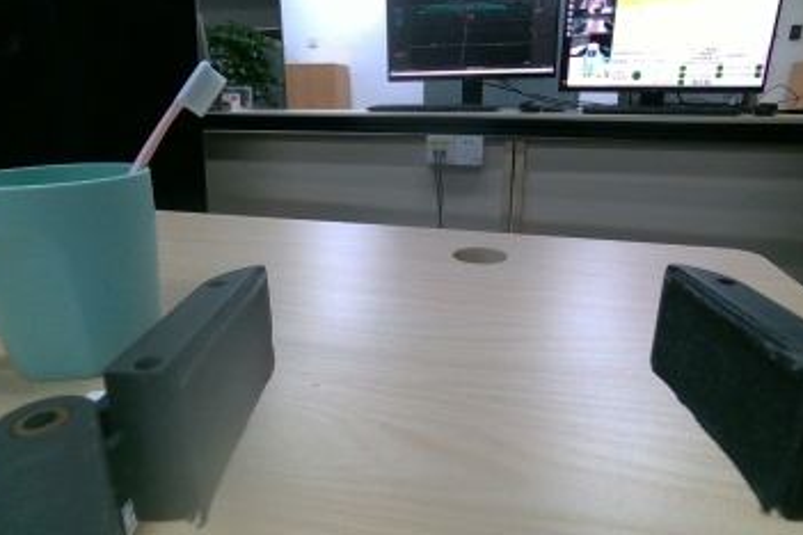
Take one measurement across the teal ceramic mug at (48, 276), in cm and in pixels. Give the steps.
Real size: about 11.9 cm
Opposite edges: (48, 165), (48, 378)
Size in pixels = 378 - 165 = 213 px
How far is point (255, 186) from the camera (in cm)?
167.0
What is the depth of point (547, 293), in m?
0.36
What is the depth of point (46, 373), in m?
0.25
